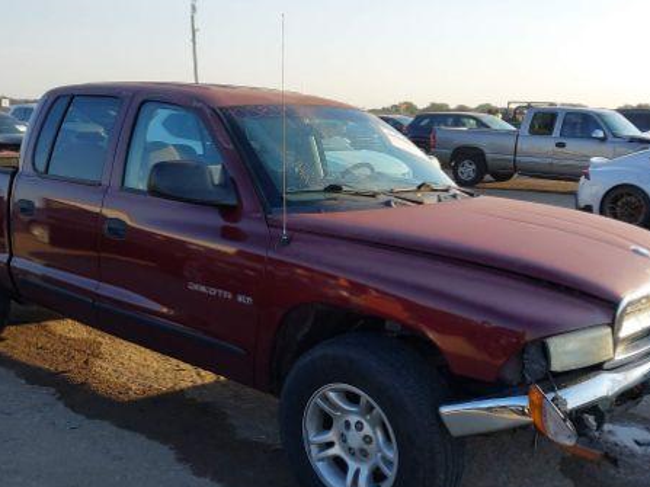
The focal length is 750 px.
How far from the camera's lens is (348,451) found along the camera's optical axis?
3.14 metres

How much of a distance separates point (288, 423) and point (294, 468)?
213 mm

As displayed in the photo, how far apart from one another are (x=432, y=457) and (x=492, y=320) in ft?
1.86

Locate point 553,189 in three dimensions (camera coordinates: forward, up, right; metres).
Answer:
(16.81, 1.19, 5.07)

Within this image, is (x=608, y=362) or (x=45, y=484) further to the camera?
(x=45, y=484)

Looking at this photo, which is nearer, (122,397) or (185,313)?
(185,313)

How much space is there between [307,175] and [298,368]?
1.02 metres

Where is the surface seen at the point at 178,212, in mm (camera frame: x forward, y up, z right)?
(3691, 152, -730)

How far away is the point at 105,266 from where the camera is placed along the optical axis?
408 centimetres

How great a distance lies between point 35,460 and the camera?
144 inches

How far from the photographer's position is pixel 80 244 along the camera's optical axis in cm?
421

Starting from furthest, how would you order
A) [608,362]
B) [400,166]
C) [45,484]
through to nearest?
[400,166]
[45,484]
[608,362]

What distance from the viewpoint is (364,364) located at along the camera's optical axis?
2.91 meters

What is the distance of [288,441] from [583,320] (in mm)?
1359

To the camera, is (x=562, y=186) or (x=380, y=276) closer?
(x=380, y=276)

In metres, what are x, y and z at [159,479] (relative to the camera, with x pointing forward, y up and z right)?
(3.50, -1.13, -0.79)

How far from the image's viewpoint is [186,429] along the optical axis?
4.05m

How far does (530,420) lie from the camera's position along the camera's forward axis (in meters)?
2.63

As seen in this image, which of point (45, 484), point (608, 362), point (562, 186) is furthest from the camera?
point (562, 186)

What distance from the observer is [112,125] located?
4200 mm

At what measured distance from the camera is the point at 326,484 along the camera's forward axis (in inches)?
124

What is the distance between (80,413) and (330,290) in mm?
1990

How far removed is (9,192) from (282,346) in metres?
2.43
